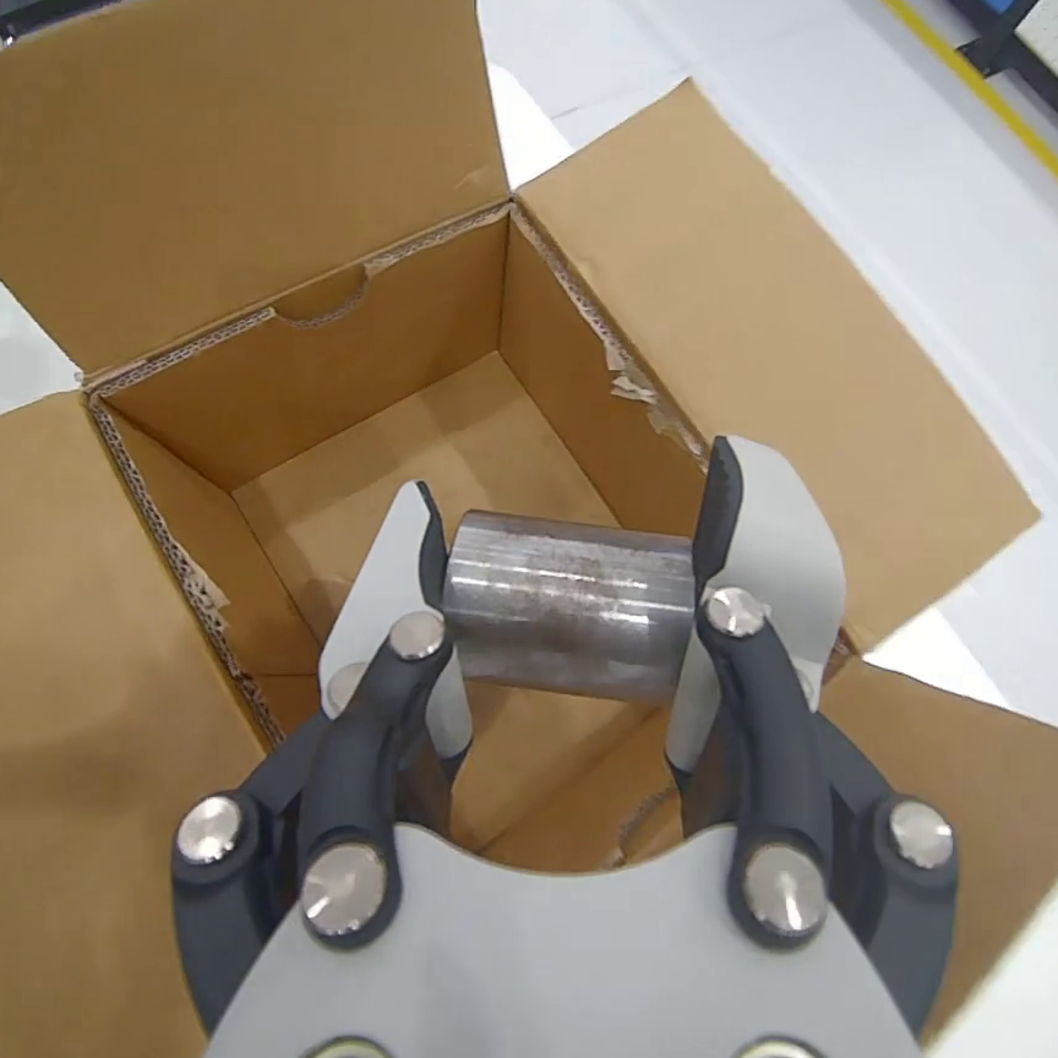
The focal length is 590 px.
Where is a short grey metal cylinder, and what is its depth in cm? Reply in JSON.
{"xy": [546, 605], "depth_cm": 11.0}
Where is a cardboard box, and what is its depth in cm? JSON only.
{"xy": [243, 191], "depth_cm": 24.2}
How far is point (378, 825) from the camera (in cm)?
6.1
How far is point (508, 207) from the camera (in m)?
0.319
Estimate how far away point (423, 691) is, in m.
0.080
